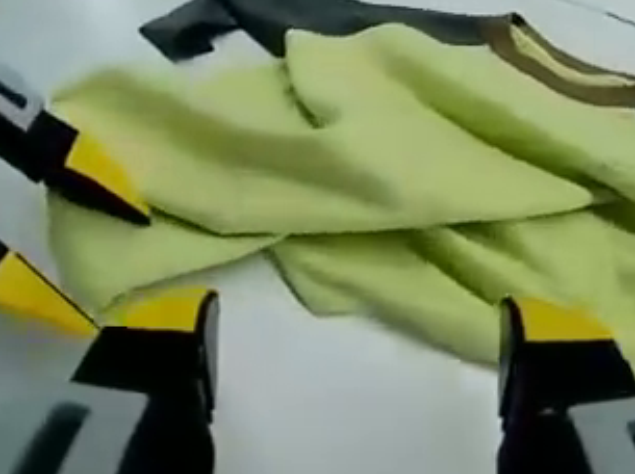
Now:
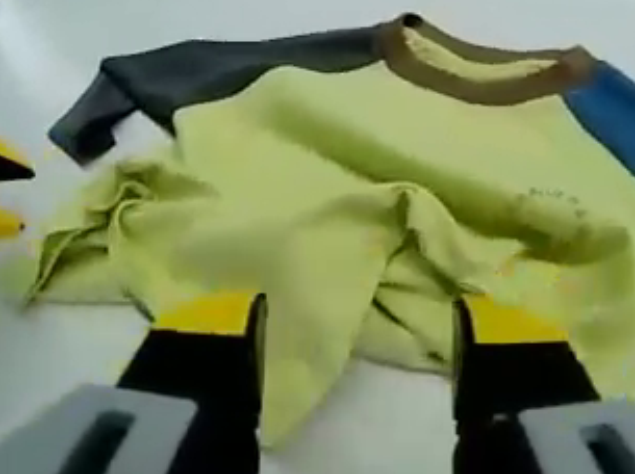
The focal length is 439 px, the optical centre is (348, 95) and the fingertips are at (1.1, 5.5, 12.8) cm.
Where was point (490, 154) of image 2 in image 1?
[574, 135]
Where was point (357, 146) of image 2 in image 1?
[455, 101]
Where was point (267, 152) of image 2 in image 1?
[371, 87]
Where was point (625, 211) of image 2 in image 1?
out of view
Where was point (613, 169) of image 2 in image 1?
out of view
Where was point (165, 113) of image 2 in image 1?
[274, 33]
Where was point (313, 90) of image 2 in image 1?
[420, 50]
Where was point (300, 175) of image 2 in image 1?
[401, 111]
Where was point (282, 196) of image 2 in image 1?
[381, 123]
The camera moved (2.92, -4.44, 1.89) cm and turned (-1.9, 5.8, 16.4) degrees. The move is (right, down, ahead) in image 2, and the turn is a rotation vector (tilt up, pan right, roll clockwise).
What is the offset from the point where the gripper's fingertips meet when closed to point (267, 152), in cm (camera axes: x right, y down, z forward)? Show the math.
Match in image 1: (371, 87)
Lens distortion: small
Corrected for the turn = (371, 87) rotated by (1.9, -5.8, -16.4) degrees = (322, 73)
Shift in y = 73 - 152 = -79 px
Pixels from centre = 73 - 95 = -22 px
Depth = (focal length * move down - pixels from centre * move ahead) / shift = (439 * (-4.44) - (-22) * 1.89) / (-79) = (-1949.16 - (-41.58)) / (-79) = -1907.58 / (-79) = 24.1 cm
Right of the camera = (x - centre x) * depth / focal length = (267 - 348) * 24.1 / 439 = -4.4 cm
Down from the camera = (y - centre y) * depth / focal length = (152 - 95) * 24.1 / 439 = 3.1 cm
Offset = (right, down, depth) - fingertips = (-4.4, 3.1, 24.1) - (1.1, 5.5, 12.8) = (-5.5, -2.4, 11.3) cm
If I closed now, would that point be between the fingertips? no
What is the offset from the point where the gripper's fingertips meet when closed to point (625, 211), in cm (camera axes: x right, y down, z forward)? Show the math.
Match in image 1: out of view, so can't triangulate
Depth ~ 13.9 cm
Right of the camera ~ 10.5 cm
Down from the camera ~ 4.4 cm
Offset = (right, down, depth) - fingertips = (10.5, 4.4, 13.9) - (1.1, 5.5, 12.8) = (9.4, -1.1, 1.1) cm
If I closed now, would that point be between the fingertips? no
